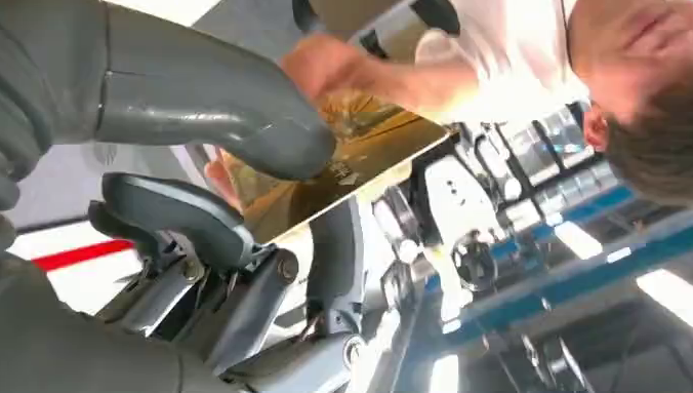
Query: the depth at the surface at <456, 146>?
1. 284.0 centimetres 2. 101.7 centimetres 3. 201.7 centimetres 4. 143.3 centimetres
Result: 3
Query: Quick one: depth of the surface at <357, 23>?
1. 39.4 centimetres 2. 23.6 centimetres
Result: 2
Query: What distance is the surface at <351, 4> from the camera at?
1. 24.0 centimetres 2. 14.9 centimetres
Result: 1
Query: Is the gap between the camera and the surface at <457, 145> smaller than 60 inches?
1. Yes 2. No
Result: 2
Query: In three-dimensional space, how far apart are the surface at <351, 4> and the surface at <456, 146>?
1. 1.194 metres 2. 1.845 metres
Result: 2
